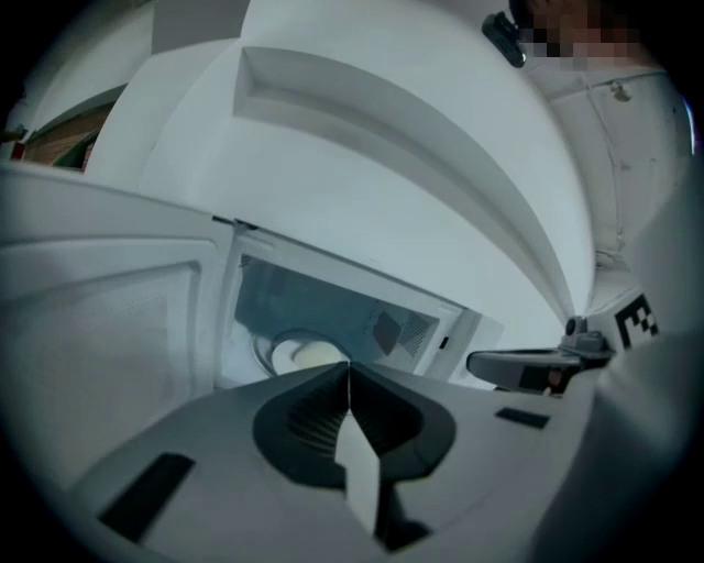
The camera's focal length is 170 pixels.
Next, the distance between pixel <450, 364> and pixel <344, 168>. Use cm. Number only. 52.6
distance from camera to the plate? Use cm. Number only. 26.4
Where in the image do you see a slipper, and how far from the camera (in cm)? slipper not found
